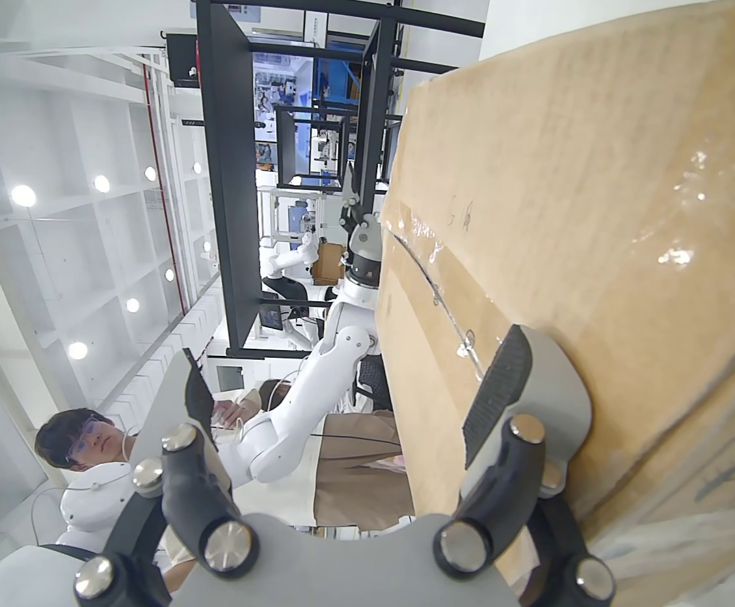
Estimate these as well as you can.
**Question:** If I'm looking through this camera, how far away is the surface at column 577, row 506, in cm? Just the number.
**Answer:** 7.5

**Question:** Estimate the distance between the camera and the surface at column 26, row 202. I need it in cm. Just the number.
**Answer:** 283.2

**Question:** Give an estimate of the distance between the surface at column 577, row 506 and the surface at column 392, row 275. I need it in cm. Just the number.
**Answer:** 22.3

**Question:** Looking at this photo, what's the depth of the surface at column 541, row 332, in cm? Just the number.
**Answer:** 9.8

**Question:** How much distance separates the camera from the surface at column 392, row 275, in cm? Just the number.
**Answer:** 28.3

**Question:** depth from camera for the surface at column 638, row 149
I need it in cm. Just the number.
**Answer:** 6.8

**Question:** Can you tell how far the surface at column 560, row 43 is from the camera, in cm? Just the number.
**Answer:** 9.5

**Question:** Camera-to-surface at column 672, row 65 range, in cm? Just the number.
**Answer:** 6.1

